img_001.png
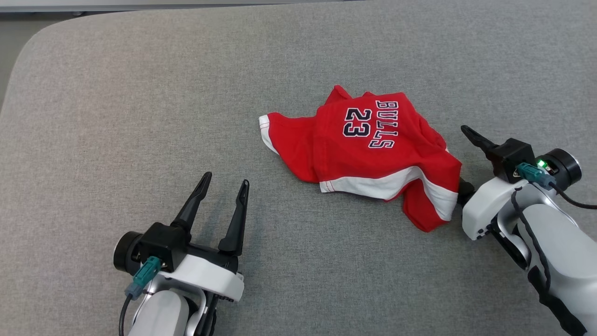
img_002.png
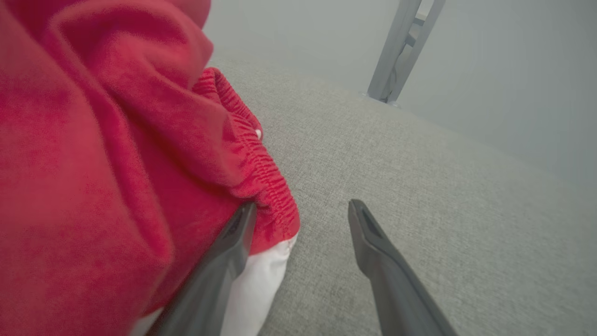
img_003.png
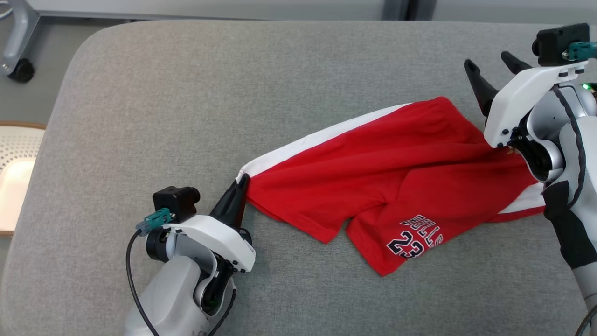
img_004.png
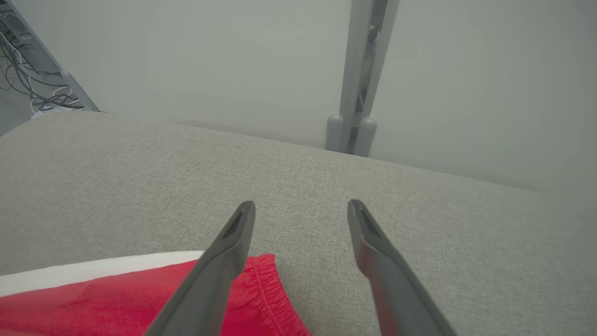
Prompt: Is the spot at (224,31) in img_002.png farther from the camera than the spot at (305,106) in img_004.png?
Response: Yep.

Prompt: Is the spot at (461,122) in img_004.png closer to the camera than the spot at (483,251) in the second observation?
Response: Nope.

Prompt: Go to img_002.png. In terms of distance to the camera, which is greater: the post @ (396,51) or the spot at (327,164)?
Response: The post @ (396,51).

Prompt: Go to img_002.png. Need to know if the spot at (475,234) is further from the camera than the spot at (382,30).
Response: Nope.

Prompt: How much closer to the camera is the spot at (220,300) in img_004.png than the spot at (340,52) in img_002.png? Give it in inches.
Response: 18.2 inches.

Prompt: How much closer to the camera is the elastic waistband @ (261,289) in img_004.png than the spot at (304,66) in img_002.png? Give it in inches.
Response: 17.2 inches.

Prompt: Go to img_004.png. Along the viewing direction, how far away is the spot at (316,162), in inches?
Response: 11.9 inches.

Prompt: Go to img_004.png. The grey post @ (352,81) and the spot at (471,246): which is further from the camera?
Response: The grey post @ (352,81).

